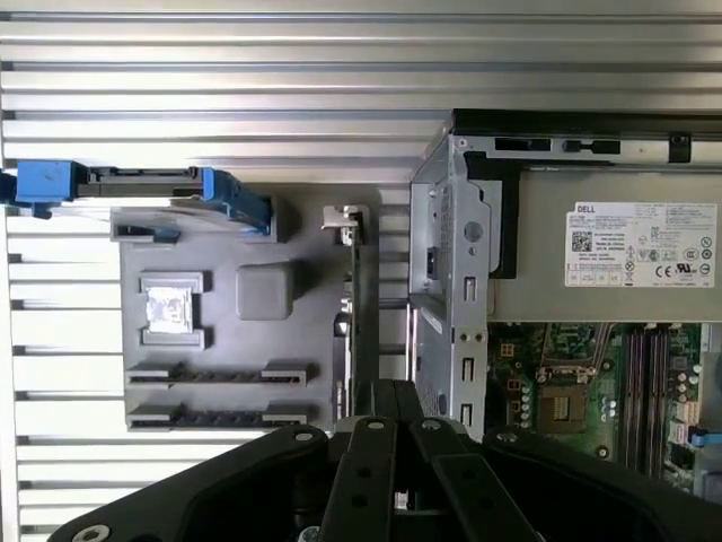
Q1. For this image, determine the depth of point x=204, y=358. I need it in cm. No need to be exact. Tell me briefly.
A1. 37 centimetres or so.

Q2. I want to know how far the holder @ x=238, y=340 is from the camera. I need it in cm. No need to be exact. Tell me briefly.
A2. About 37 centimetres from the camera.

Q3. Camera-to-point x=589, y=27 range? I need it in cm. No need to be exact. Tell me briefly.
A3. Roughly 37 centimetres.

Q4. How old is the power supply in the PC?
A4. Can't tell its age from this photo.

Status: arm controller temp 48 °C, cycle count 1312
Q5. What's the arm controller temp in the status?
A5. It's 48 °C.

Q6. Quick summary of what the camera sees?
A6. An open desktop PC chassis sits on a slatted metal surface next to a grey fixture holding computer parts, with a black gripper at the bottom of the view.

